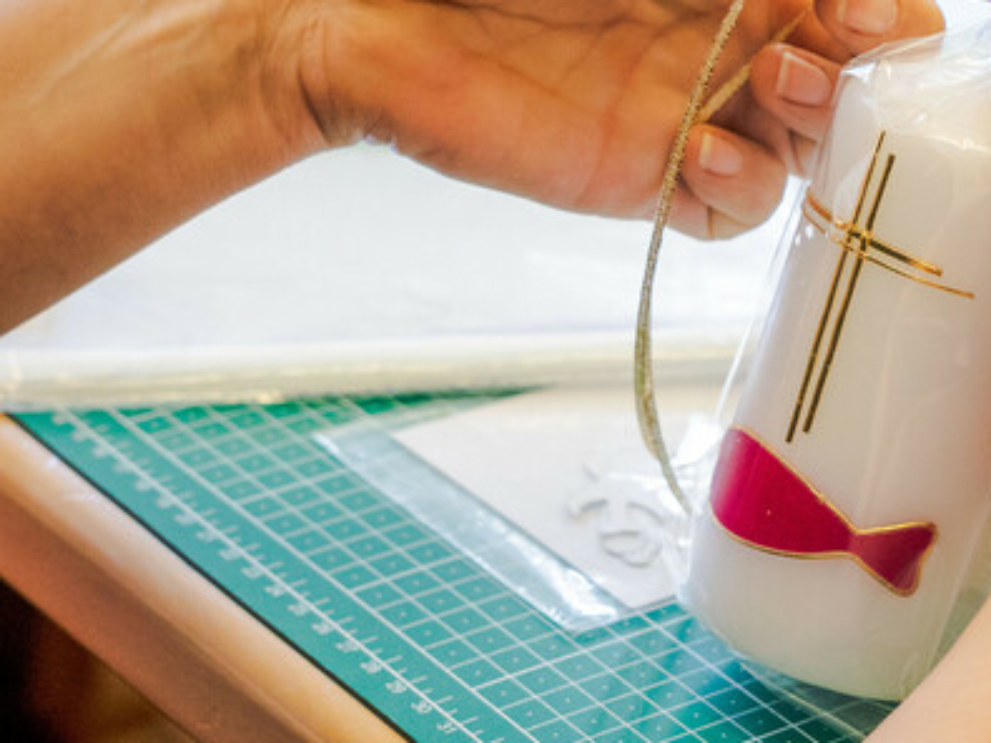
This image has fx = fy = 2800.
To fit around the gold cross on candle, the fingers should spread 3.8 centimeters.
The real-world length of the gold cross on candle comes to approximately 6.5 centimeters.
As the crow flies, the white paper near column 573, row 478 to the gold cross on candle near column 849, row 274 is 12.1 centimeters.
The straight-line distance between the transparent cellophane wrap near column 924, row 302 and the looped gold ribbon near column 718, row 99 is 9.2 centimeters.
